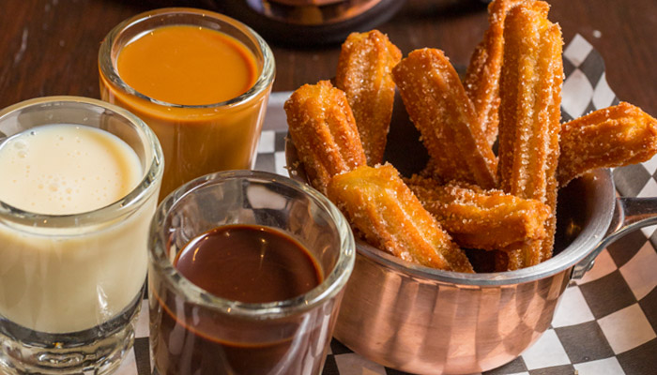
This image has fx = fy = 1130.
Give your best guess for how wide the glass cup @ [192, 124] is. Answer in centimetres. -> 5.6 centimetres.
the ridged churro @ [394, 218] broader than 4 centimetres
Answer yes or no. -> No.
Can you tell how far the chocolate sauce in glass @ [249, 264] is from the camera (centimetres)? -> 28.4 centimetres.
